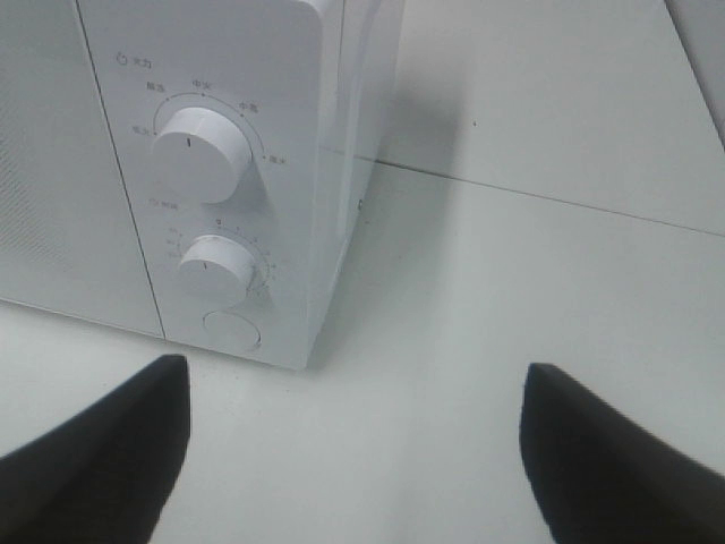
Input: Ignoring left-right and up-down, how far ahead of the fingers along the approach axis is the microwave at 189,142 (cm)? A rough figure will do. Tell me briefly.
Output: Approximately 12 cm.
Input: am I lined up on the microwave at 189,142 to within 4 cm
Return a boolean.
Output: False
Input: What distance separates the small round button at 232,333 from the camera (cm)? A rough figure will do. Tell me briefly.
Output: Maybe 33 cm.
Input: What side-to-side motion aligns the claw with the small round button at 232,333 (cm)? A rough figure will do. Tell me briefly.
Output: From here, 7 cm to the left.
